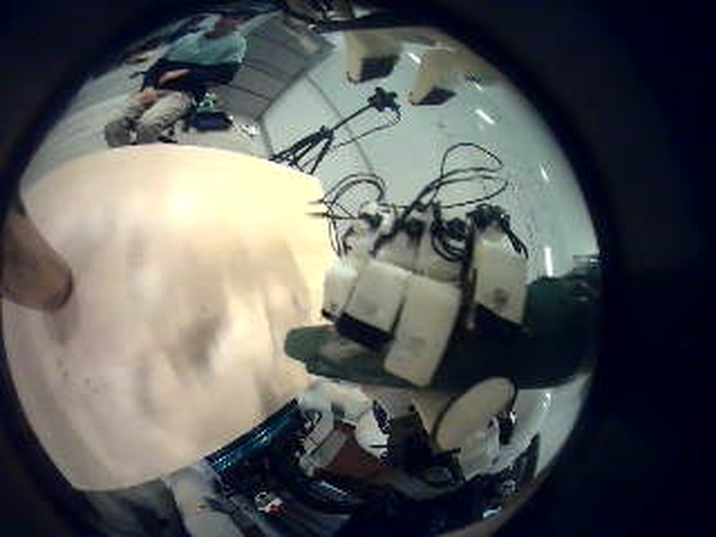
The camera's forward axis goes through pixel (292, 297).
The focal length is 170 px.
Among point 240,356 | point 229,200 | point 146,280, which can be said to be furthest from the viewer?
point 229,200

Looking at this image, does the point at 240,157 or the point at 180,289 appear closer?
the point at 180,289

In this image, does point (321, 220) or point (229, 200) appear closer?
point (229, 200)

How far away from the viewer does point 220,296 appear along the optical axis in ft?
1.138

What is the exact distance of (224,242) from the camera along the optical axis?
0.368 meters

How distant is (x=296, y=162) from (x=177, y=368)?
111.1 centimetres

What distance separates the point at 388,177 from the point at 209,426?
4.797 ft

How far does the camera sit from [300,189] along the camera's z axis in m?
0.608

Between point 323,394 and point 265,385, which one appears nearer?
point 265,385

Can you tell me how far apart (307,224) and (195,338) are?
522 millimetres

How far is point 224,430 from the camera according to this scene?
0.964 feet

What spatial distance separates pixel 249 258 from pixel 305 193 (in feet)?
1.401

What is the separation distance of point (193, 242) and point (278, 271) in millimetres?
233

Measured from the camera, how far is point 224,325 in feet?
1.131

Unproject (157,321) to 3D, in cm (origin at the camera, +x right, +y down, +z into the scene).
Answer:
(-25.5, 4.3, 25.4)

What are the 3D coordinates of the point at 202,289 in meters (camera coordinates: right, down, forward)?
(-0.194, -0.017, 0.322)

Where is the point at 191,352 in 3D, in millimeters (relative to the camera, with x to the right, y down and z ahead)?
(-204, 108, 288)

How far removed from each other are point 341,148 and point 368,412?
1.608 metres

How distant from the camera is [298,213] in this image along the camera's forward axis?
0.569 m

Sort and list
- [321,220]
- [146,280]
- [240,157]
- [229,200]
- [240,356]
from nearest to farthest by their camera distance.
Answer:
[146,280]
[240,356]
[229,200]
[240,157]
[321,220]

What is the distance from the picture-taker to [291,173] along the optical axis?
0.586 meters

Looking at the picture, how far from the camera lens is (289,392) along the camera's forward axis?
427 millimetres

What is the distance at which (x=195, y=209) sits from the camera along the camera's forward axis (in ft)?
1.067
